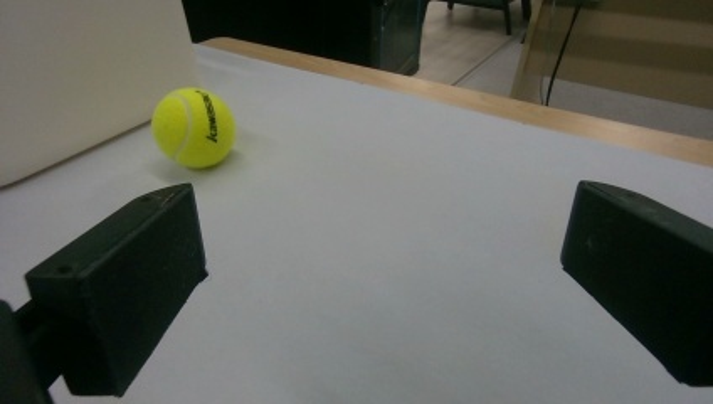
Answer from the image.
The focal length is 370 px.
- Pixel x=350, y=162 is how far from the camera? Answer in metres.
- Roughly 0.332 m from the viewpoint.
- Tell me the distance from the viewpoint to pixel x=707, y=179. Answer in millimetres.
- 301 mm, roughly.
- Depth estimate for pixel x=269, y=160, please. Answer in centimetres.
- About 33.5 cm from the camera.
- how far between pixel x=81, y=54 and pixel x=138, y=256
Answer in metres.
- Just about 0.339 m.
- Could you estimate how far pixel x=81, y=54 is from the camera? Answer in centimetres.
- About 30.9 cm from the camera.
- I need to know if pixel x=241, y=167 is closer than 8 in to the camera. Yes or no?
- no
